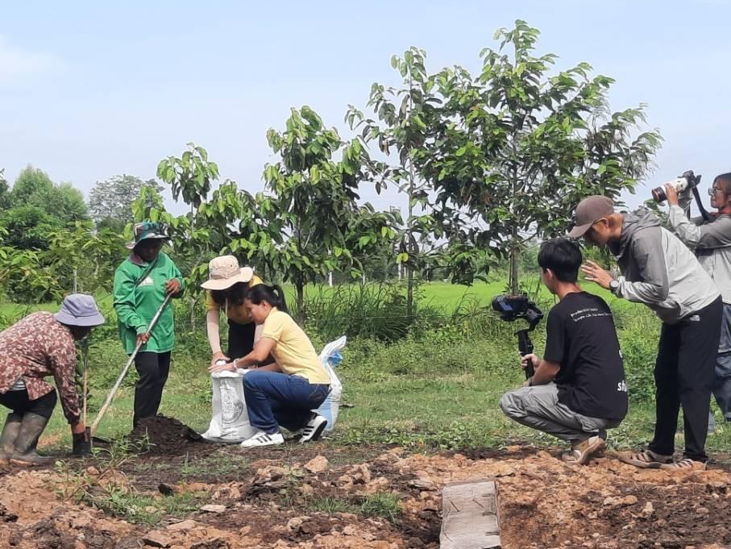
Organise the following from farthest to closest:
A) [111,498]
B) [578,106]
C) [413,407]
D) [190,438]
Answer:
[578,106]
[413,407]
[190,438]
[111,498]

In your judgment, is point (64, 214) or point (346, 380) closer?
point (346, 380)

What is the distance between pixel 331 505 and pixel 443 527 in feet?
4.36

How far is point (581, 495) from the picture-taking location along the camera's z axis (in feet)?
18.8

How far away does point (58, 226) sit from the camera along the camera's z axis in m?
38.5

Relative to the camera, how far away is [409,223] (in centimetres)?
1592

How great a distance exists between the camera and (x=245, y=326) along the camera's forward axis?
885 cm

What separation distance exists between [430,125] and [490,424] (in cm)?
768

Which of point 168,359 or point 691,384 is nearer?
point 691,384

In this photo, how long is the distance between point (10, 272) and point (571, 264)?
29.3ft

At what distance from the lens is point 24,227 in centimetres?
4145

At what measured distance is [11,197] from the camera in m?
62.6

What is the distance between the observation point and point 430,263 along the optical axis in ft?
51.9

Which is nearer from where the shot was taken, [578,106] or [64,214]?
[578,106]

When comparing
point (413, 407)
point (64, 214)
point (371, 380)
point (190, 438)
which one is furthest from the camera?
point (64, 214)

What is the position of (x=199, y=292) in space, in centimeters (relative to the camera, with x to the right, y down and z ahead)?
(-233, 25, 1485)

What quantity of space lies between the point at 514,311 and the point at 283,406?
2.14m

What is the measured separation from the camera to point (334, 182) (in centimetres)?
1497

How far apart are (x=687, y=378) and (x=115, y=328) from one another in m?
11.8

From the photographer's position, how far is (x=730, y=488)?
18.5 ft

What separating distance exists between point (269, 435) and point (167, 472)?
1.20 meters

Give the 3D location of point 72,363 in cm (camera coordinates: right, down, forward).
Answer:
(-212, 64, 761)

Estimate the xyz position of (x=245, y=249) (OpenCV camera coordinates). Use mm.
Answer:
(-1662, -346, 14672)
